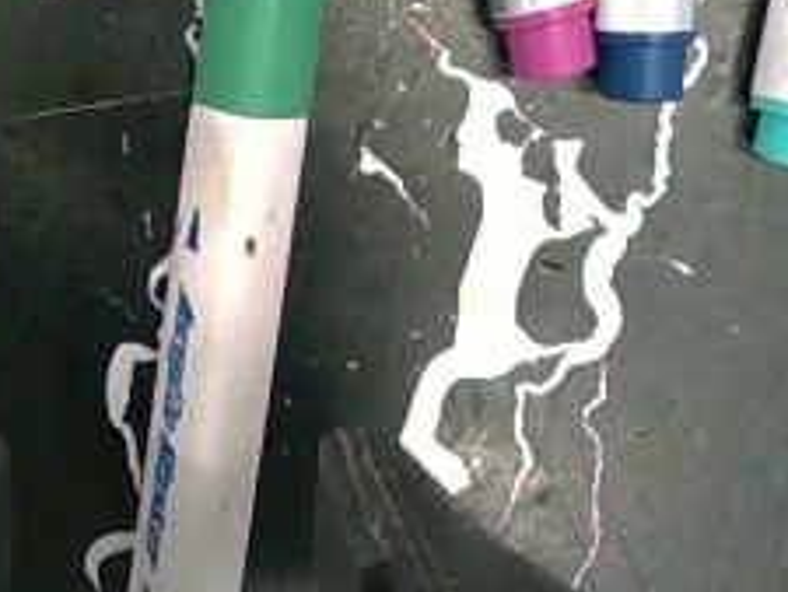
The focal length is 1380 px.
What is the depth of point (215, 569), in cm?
15.9
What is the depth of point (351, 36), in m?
0.152
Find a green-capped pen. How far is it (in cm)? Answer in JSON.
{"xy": [225, 148], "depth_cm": 14.5}
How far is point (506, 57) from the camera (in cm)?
15.2
